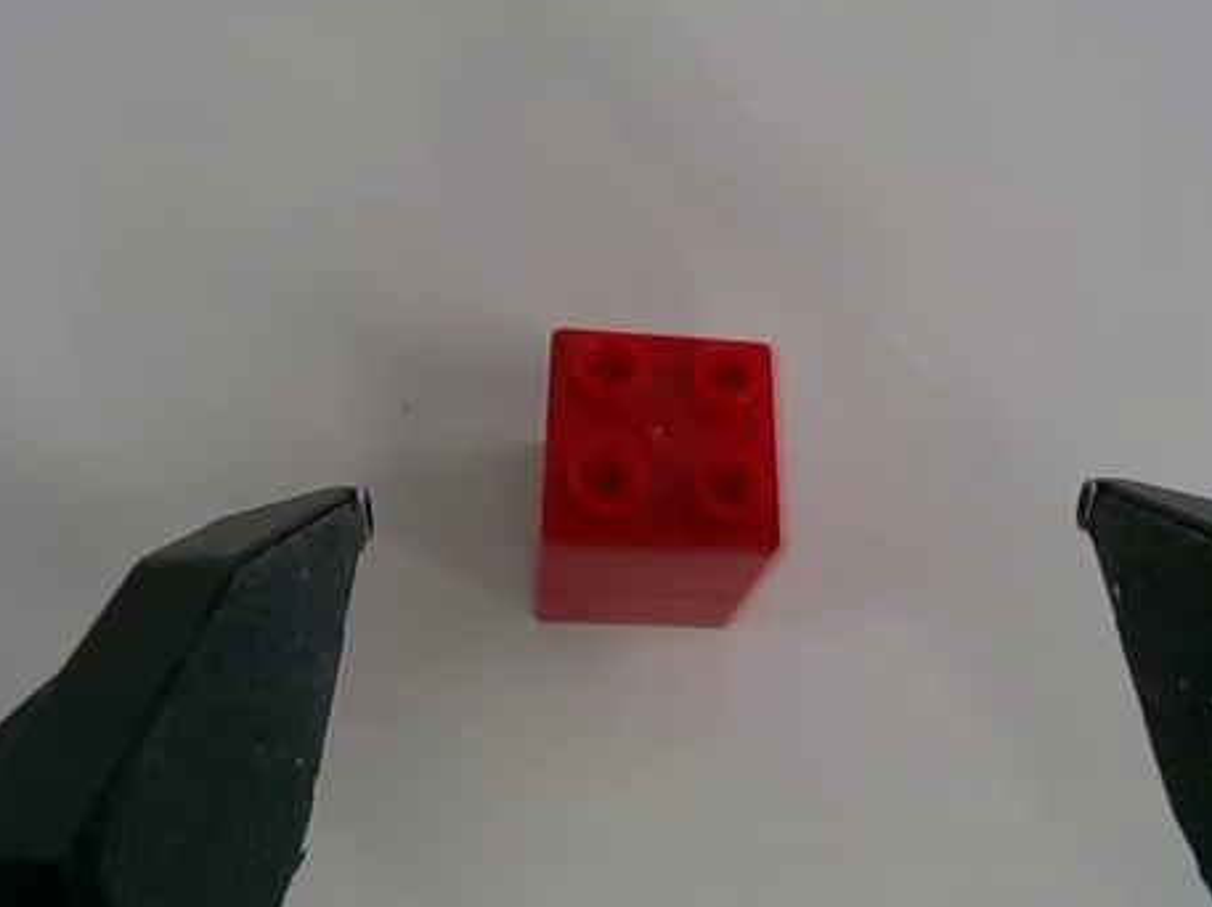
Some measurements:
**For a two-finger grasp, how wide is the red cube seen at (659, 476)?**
Around 0.029 meters

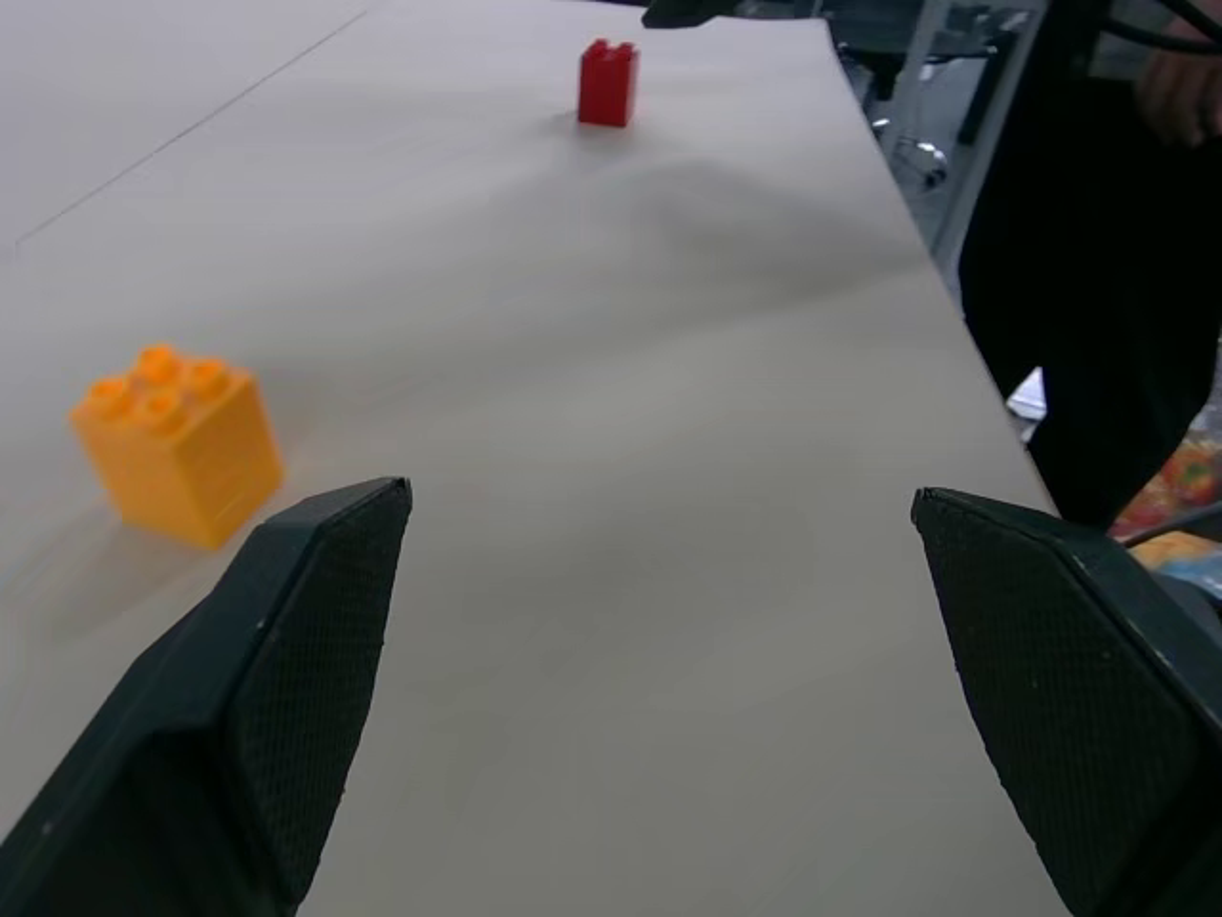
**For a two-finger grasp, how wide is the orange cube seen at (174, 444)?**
Around 0.046 meters

